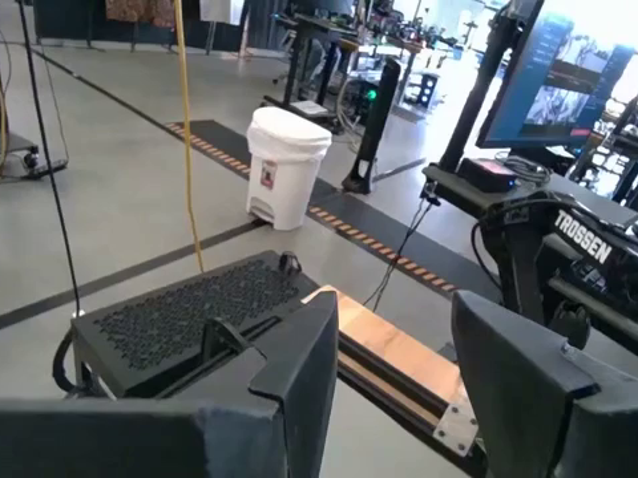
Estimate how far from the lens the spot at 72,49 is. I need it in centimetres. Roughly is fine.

455 centimetres.

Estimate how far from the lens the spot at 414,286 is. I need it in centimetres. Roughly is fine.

239 centimetres.

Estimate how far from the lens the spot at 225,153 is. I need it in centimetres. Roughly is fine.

331 centimetres.

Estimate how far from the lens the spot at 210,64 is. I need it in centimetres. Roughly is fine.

544 centimetres.

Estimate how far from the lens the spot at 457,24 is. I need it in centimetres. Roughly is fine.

476 centimetres.

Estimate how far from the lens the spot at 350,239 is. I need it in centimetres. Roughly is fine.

266 centimetres.

